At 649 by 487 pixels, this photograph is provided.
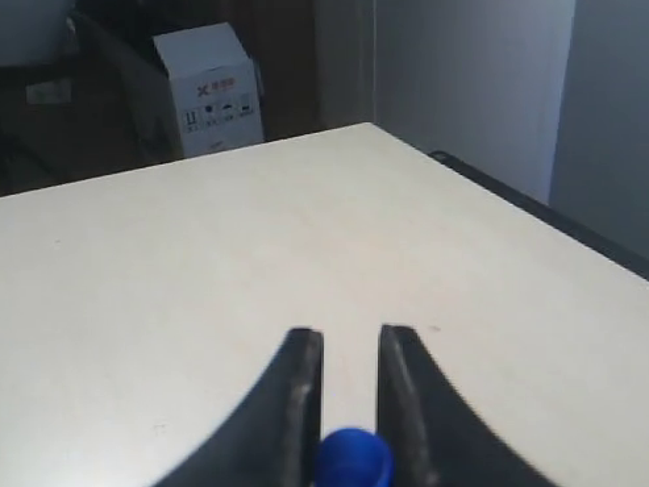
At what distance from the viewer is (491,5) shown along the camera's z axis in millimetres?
1063

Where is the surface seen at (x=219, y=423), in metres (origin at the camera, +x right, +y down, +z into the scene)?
(-0.065, 0.111, 0.417)

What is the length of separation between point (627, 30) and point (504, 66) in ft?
0.868

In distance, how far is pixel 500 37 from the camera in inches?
41.90

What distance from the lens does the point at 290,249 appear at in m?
0.590

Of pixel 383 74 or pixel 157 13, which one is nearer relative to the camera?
pixel 383 74

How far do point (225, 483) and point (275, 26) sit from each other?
1.644 meters

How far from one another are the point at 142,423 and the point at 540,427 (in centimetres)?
24.6

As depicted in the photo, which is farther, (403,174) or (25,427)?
(403,174)

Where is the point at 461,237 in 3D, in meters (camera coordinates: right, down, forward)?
(0.128, -0.005, 0.603)

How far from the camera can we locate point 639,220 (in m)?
0.913

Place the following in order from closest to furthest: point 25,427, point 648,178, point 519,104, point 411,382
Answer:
1. point 411,382
2. point 25,427
3. point 648,178
4. point 519,104

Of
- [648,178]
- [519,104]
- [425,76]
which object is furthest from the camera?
[425,76]

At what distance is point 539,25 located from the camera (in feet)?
3.203

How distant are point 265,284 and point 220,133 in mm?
1031

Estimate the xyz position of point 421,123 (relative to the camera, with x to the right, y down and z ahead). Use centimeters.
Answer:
(21.1, -26.1, 138.4)

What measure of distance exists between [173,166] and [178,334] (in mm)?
310

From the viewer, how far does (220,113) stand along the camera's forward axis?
149.0cm

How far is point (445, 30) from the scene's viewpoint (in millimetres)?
1200

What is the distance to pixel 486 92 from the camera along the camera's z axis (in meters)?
1.148

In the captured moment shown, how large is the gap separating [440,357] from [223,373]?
151 mm

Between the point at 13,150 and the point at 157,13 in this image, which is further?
the point at 157,13

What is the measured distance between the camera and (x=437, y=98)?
4.250 ft
